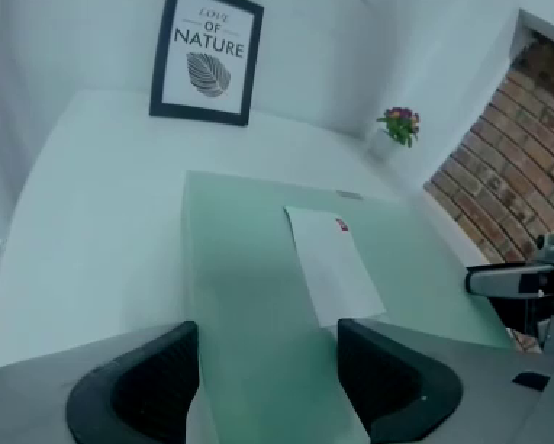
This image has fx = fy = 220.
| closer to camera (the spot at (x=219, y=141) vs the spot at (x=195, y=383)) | The spot at (x=195, y=383). |
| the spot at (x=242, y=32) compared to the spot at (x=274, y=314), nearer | The spot at (x=274, y=314). |
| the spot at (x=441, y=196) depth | 70.8 cm. |
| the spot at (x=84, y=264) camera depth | 11.3 cm. |
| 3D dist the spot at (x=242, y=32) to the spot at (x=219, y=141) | 18.3 cm. |
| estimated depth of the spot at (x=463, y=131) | 60.0 cm. |
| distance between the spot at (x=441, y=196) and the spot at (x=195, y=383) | 91.4 cm. |
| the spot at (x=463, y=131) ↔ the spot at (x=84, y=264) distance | 97.1 cm. |
